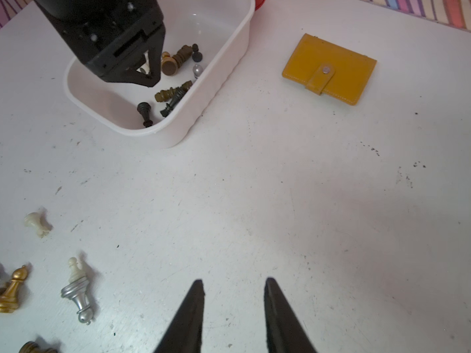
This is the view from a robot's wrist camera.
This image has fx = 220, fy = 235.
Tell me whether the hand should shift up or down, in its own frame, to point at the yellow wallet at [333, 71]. up
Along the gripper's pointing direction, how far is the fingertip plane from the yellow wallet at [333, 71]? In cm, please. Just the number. 25.6
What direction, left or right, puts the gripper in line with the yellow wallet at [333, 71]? right
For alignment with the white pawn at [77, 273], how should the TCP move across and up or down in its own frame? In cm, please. left by 17.0, down by 11.7
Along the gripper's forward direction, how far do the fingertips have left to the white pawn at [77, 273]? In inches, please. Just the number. 3.9
